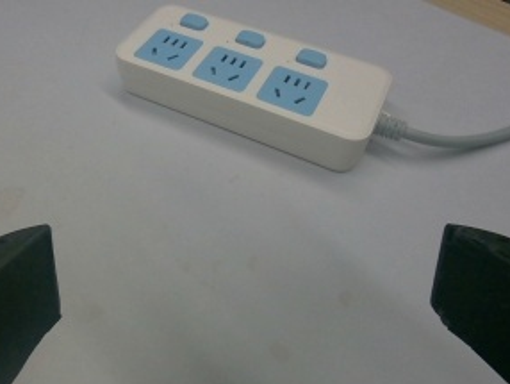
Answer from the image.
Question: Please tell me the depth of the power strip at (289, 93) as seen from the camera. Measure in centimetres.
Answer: approximately 22.5 cm

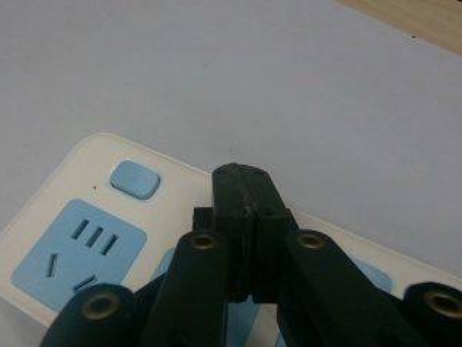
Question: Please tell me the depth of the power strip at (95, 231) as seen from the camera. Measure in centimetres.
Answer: approximately 11.0 cm

